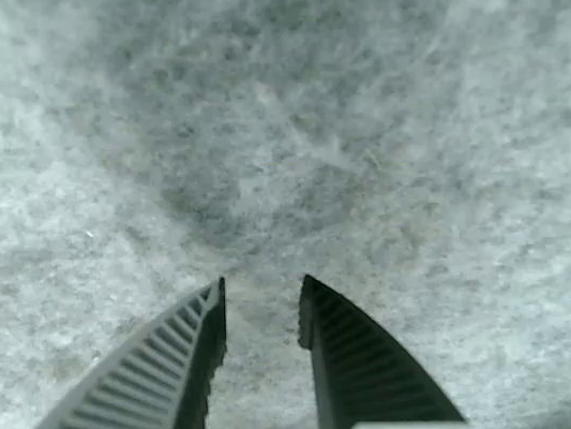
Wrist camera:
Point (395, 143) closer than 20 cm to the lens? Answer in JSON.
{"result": true}

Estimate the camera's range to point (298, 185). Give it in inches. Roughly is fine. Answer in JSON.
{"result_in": 4}

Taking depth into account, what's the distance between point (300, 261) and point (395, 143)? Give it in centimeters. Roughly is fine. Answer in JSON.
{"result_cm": 4}

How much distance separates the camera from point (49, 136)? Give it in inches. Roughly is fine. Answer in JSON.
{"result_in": 4}

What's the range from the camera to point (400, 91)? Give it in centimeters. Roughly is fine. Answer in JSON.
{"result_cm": 10}

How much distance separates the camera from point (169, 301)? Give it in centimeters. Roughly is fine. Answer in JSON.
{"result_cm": 14}

